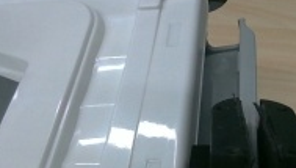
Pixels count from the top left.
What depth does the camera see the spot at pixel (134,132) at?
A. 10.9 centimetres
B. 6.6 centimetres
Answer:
A
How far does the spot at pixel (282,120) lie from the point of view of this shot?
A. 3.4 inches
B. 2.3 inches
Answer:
A
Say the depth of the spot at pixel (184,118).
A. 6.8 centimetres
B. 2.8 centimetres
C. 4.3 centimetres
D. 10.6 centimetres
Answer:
D
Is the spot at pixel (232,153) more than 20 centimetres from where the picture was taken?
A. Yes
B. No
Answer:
B
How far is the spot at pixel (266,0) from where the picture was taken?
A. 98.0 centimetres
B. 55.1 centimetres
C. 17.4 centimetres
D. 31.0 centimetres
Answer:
D
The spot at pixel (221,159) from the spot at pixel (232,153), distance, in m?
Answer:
0.003 metres
